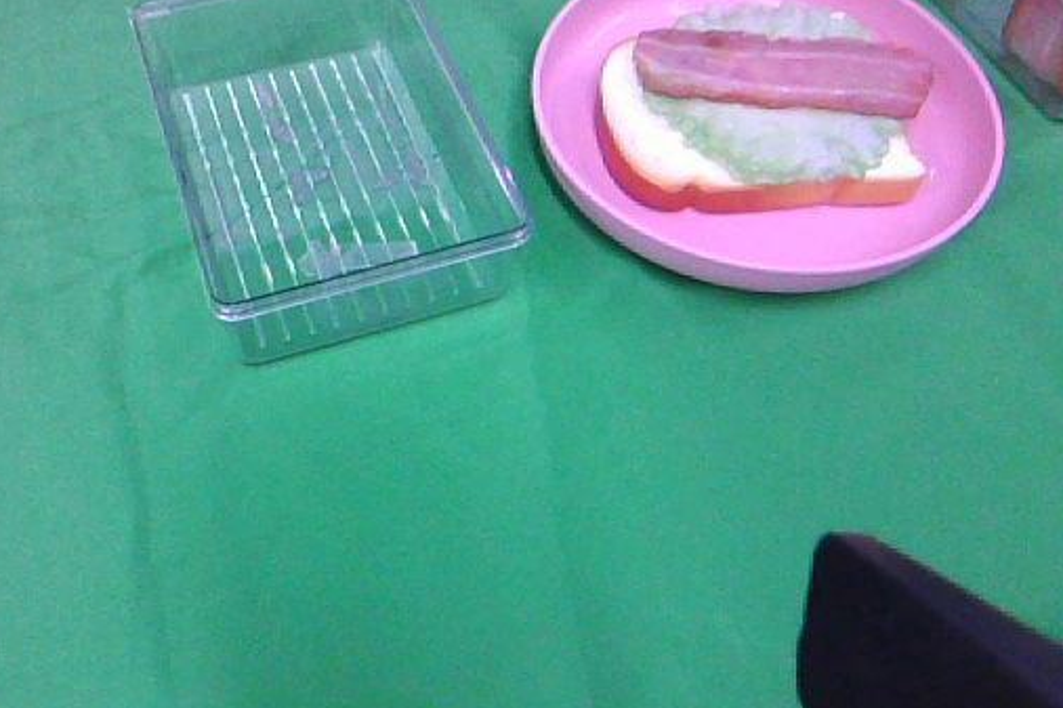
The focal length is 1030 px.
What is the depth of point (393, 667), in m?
0.369
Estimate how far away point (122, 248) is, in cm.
47.6
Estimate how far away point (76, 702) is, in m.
0.364
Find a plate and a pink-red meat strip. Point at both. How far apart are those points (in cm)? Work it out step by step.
Plate: pixel (820, 248), depth ≈ 46.2 cm
Pink-red meat strip: pixel (839, 72), depth ≈ 48.6 cm
Gap in the image plane ≈ 8.6 cm
Depth gap = 48.6 − 46.2 = 2.4 cm
Distance = √(gap in the image plane² + depth gap²) = √(8.6² + 2.4²) = 8.9 cm
